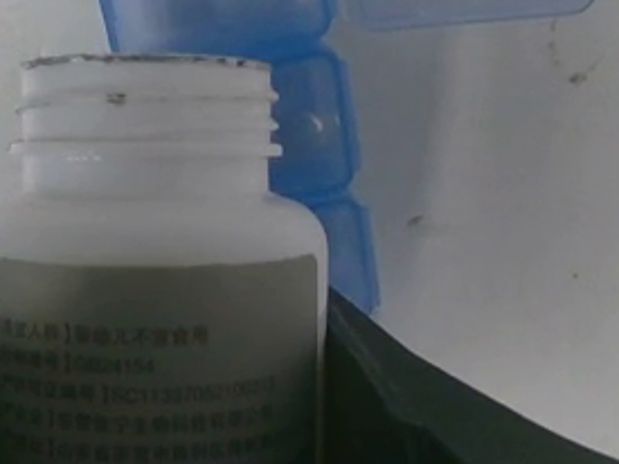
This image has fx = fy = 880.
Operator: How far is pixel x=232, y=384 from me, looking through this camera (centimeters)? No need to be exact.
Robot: 10 centimeters.
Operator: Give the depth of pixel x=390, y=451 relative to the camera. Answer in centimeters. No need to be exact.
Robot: 10 centimeters.
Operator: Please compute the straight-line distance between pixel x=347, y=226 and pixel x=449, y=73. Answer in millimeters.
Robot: 39 millimeters.
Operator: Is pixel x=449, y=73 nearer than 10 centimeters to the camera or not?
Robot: No.
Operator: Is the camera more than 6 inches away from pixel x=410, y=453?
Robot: No.
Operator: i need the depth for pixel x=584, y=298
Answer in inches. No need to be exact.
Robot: 8 inches.
